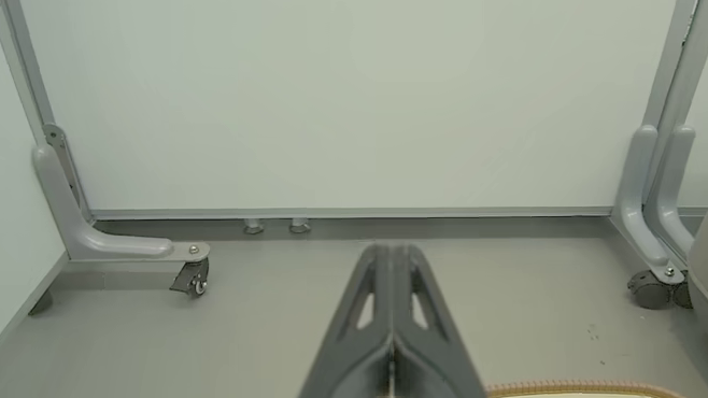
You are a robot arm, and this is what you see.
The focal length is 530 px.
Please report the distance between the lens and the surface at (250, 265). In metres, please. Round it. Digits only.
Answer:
0.92
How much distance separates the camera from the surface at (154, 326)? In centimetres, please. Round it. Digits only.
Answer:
80
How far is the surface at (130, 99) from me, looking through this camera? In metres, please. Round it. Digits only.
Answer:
0.83
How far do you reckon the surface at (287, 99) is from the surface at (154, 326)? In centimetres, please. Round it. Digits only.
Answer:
40
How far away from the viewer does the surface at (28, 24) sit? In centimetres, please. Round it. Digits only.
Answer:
77
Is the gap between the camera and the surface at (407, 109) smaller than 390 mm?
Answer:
No
